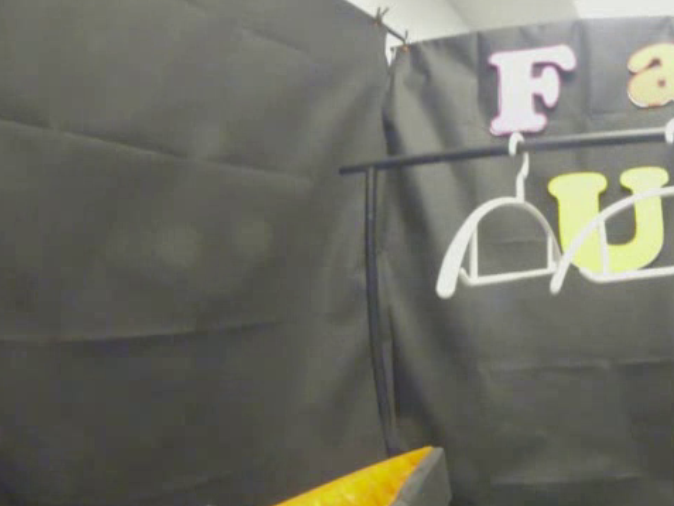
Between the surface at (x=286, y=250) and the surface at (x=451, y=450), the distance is seventy-four centimetres.
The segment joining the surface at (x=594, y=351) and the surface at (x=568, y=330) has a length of nine centimetres.
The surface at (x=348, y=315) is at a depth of one hundred thirty centimetres.
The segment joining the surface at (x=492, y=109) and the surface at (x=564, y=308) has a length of seventy centimetres.
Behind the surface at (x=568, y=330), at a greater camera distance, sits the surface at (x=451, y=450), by seventeen centimetres.
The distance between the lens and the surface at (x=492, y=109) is one hundred twenty-two centimetres.
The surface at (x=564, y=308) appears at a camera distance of ninety-eight centimetres.
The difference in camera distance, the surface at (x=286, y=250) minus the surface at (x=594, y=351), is twenty-nine centimetres.
